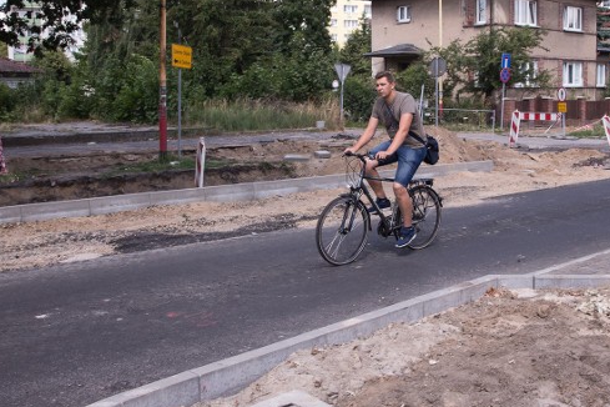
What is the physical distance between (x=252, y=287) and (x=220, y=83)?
25.6 m

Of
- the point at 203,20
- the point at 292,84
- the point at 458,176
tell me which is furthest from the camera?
the point at 203,20

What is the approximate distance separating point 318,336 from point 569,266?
3.53 meters

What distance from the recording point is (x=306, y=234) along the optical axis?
10323 millimetres

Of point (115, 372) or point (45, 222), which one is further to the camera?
point (45, 222)

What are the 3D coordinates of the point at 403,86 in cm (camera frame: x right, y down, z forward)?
(481, -569, 3662)

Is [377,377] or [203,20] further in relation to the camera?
[203,20]

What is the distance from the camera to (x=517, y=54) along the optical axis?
34.3 m

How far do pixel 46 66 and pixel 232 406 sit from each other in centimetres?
3843

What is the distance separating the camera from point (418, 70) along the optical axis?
1431 inches

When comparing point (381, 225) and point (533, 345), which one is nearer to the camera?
point (533, 345)

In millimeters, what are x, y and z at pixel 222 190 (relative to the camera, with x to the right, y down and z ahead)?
(-1418, -240, 13545)

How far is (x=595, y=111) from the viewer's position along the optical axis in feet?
119

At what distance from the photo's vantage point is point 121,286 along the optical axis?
7.60m

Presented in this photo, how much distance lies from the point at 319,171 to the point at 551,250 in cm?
798

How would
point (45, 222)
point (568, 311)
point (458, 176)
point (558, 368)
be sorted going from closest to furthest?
point (558, 368) < point (568, 311) < point (45, 222) < point (458, 176)

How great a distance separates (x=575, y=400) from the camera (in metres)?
4.35

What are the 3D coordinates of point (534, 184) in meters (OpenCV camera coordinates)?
(4.85, -0.40, 15.69)

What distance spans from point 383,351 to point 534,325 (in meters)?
1.27

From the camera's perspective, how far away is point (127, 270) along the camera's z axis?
8.34 metres

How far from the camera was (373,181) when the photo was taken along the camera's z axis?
321 inches

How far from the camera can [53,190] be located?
41.7 ft

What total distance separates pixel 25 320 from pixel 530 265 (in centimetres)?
489
